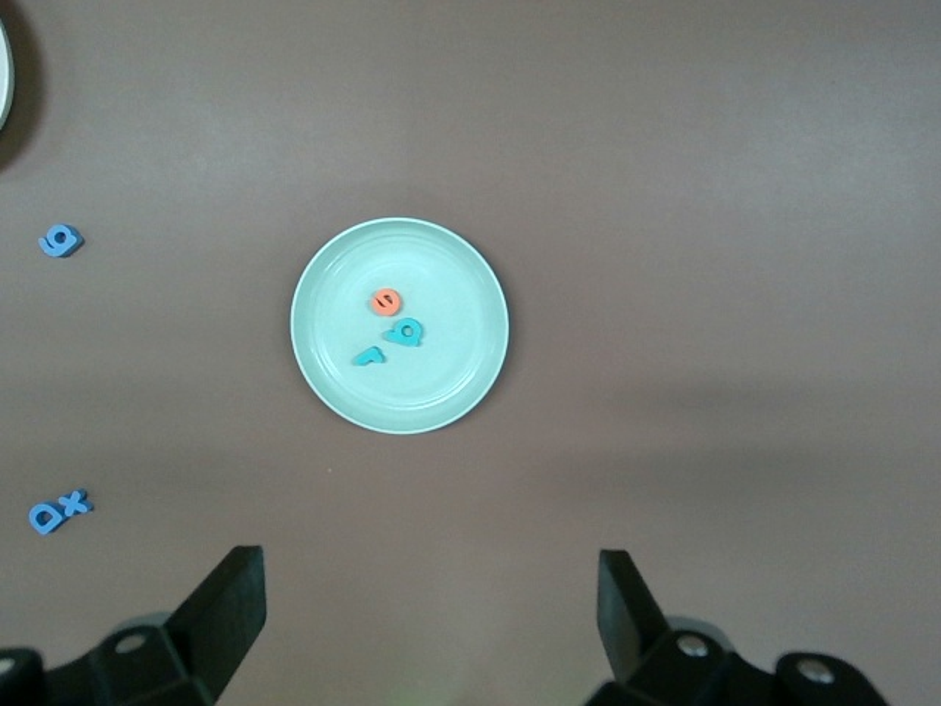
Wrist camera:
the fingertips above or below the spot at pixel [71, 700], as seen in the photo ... above
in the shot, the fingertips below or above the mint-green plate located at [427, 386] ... below
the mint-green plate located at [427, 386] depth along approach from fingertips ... 0.384 meters
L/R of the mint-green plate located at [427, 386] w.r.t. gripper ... left
